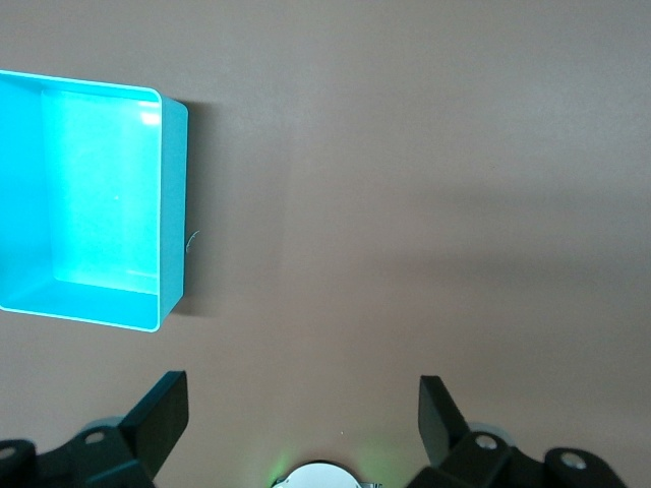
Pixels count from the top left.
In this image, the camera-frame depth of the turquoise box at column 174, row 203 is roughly 56.5 cm.
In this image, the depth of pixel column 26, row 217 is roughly 59.2 cm.
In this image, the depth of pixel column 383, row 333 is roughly 63.8 cm.
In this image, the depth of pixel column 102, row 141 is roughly 59.1 cm.
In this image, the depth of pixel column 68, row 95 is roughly 57.6 cm.
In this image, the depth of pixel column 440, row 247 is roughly 59.6 cm.
